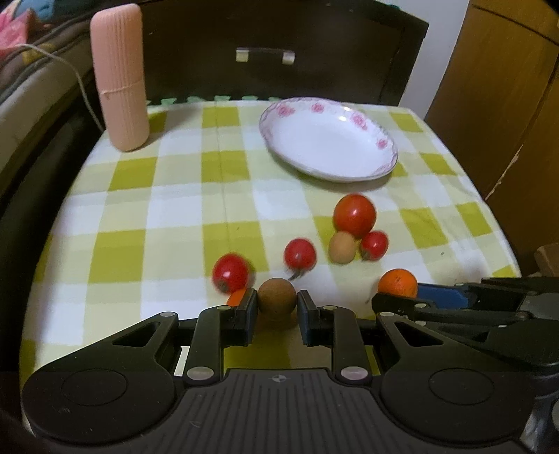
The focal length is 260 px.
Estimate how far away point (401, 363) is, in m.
0.06
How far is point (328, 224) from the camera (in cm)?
27.1
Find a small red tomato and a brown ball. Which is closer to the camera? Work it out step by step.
Small red tomato: at (230, 275), depth ≈ 19.2 cm
Brown ball: at (276, 293), depth ≈ 14.6 cm
Depths: 14.6 < 19.2
Closer to the camera: brown ball
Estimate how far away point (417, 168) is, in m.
0.35
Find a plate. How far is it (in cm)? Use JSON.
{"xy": [327, 139], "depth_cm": 34.6}
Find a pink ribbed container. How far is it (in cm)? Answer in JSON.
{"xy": [117, 46], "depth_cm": 17.5}
